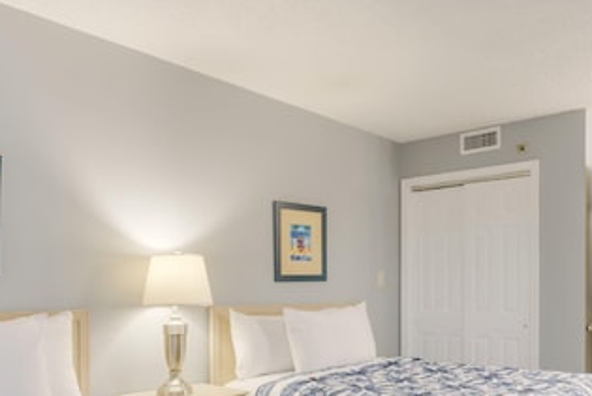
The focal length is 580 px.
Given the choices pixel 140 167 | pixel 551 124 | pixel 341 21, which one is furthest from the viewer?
pixel 551 124

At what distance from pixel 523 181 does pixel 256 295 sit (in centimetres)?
224

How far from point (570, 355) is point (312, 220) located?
2.16m

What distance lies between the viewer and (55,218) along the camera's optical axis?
10.4 ft

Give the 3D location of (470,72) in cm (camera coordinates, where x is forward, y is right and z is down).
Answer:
(352, 108, -76)

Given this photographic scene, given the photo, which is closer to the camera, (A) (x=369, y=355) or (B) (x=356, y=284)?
(A) (x=369, y=355)

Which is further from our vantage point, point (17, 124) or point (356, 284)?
point (356, 284)

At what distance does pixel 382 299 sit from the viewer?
4941 millimetres

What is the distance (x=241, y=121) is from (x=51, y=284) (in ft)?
5.24

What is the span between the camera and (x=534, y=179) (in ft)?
14.1

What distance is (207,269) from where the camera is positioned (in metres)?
3.75

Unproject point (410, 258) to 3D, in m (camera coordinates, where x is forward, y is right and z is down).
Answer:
(5.03, 1.03, 0.54)

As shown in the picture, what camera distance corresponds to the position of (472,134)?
475 centimetres

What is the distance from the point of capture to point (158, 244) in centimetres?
356

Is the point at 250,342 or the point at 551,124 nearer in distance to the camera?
the point at 250,342

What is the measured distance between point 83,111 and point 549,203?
3156 mm

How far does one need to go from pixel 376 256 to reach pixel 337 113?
126 centimetres

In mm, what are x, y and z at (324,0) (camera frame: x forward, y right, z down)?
(2787, 150, -887)

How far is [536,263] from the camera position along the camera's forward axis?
421 cm

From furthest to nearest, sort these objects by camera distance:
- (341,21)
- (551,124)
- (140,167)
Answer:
(551,124), (140,167), (341,21)

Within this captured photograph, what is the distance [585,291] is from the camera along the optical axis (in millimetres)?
3917

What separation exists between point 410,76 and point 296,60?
71 cm

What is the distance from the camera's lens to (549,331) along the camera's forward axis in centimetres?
405
